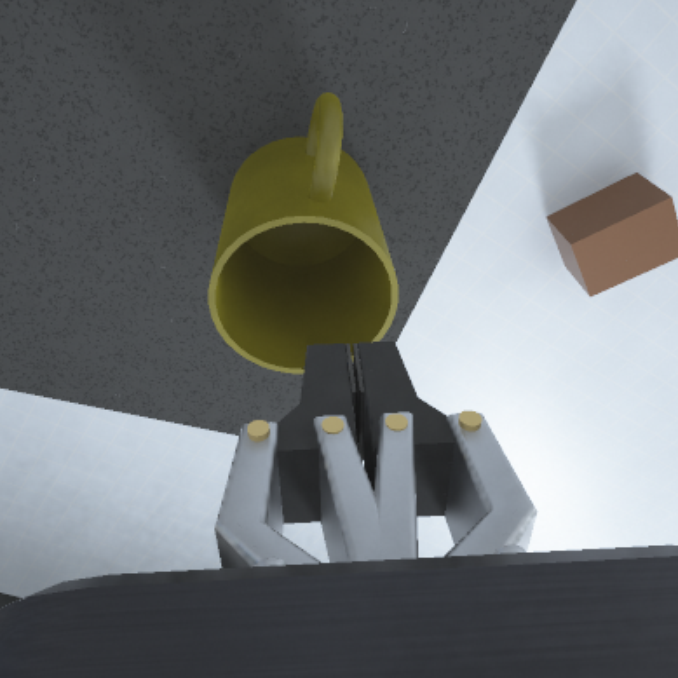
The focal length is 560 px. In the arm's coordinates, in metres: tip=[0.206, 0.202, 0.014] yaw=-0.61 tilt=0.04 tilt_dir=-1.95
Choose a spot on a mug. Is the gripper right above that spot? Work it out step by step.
Mug: at (302, 262)
Where the gripper would land: (329, 222)
Error right in the image: about -0.012 m
Error up in the image: about -0.074 m
Image right, in the arm's axes = (cos(yaw), sin(yaw)) = (cos(-0.61), sin(-0.61)) = (0.820, -0.573)
Image up, in the arm's axes = (-sin(yaw), cos(yaw)) = (0.573, 0.820)
Move = error right * image right + error up * image up = -0.012 * (0.820, -0.573) + (-0.074) * (0.573, 0.820) = (-0.052, -0.054) m
Goal = tip + move = (0.206, 0.202) + (-0.052, -0.054) = (0.154, 0.148) m
Length of the move = sqrt((-0.052)^2 + (-0.054)^2) = 0.075 m
Lined up (within 0.02 m)? 0.075 >= 0.02, so no
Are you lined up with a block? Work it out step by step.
Block: at (617, 234)
Where the gripper would land: (329, 222)
Error right in the image: about 0.164 m
Error up in the image: about -0.048 m
Image right, in the arm's axes = (cos(yaw), sin(yaw)) = (cos(-0.61), sin(-0.61)) = (0.820, -0.573)
Image up, in the arm's axes = (-sin(yaw), cos(yaw)) = (0.573, 0.820)
Move = error right * image right + error up * image up = 0.164 * (0.820, -0.573) + (-0.048) * (0.573, 0.820) = (0.107, -0.133) m
Goal = tip + move = (0.206, 0.202) + (0.107, -0.133) = (0.313, 0.069) m
Length of the move = sqrt(0.107^2 + (-0.133)^2) = 0.171 m
Lined up (within 0.02 m)? 0.171 >= 0.02, so no
